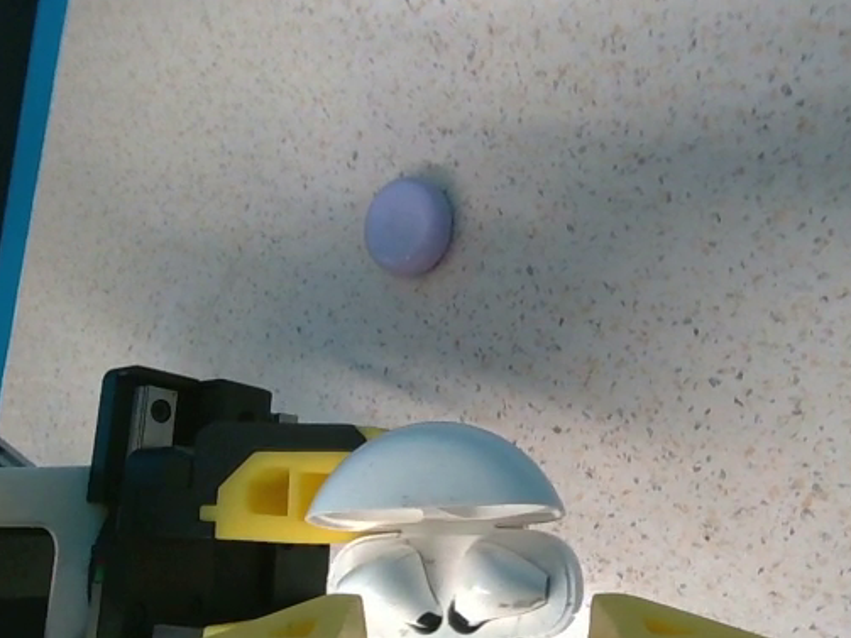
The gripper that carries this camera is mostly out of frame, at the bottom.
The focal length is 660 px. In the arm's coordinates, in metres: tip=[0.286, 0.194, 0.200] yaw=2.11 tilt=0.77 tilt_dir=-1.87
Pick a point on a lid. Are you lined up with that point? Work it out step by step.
Lid: pixel (427, 471)
Spot straight below the gripper: (564, 587)
Offset right in the image ≈ -0.017 m
Offset up in the image ≈ 0.021 m
Image right, in the arm's axes = (cos(yaw), sin(yaw)) = (cos(2.11), sin(2.11)) = (-0.513, 0.858)
Image up, in the arm's axes = (-sin(yaw), cos(yaw)) = (-0.858, -0.513)
Move = offset right * image right + offset up * image up = -0.017 * (-0.513, 0.858) + 0.021 * (-0.858, -0.513) = (-0.009, -0.025) m
New position = tip + move = (0.286, 0.194) + (-0.009, -0.025) = (0.277, 0.169) m
Distance to move = sqrt((-0.009)^2 + (-0.025)^2) = 0.027 m
Lined up (within 0.02 m)? 0.027 >= 0.02, so no
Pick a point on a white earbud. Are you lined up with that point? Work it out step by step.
White earbud: pixel (389, 584)
Spot straight below the gripper: (564, 587)
Offset right in the image ≈ -0.027 m
Offset up in the image ≈ 0.000 m
Image right, in the arm's axes = (cos(yaw), sin(yaw)) = (cos(2.11), sin(2.11)) = (-0.513, 0.858)
Image up, in the arm's axes = (-sin(yaw), cos(yaw)) = (-0.858, -0.513)
Move = offset right * image right + offset up * image up = -0.027 * (-0.513, 0.858) + 0.000 * (-0.858, -0.513) = (0.014, -0.023) m
New position = tip + move = (0.286, 0.194) + (0.014, -0.023) = (0.300, 0.171) m
Distance to move = sqrt(0.014^2 + (-0.023)^2) = 0.027 m
Lined up (within 0.02 m)? 0.027 >= 0.02, so no
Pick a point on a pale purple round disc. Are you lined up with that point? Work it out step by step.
Pale purple round disc: pixel (408, 217)
Spot straight below the gripper: (564, 587)
Offset right in the image ≈ -0.146 m
Offset up in the image ≈ 0.134 m
Image right, in the arm's axes = (cos(yaw), sin(yaw)) = (cos(2.11), sin(2.11)) = (-0.513, 0.858)
Image up, in the arm's axes = (-sin(yaw), cos(yaw)) = (-0.858, -0.513)
Move = offset right * image right + offset up * image up = -0.146 * (-0.513, 0.858) + 0.134 * (-0.858, -0.513) = (-0.040, -0.194) m
New position = tip + move = (0.286, 0.194) + (-0.040, -0.194) = (0.246, 0.000) m
Distance to move = sqrt((-0.040)^2 + (-0.194)^2) = 0.198 m
Lined up (within 0.02 m)? 0.198 >= 0.02, so no
